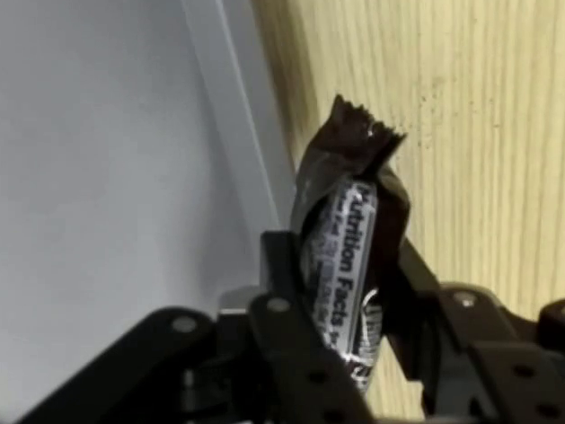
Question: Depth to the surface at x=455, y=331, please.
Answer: 118 millimeters

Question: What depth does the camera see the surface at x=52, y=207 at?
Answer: 223 millimeters

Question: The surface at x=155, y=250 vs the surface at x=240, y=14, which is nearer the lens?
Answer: the surface at x=240, y=14

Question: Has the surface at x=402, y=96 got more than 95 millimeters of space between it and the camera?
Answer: yep

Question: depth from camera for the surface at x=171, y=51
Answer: 208 millimeters

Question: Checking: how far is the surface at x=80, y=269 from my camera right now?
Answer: 234 millimeters

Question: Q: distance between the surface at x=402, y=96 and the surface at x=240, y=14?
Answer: 67 millimeters

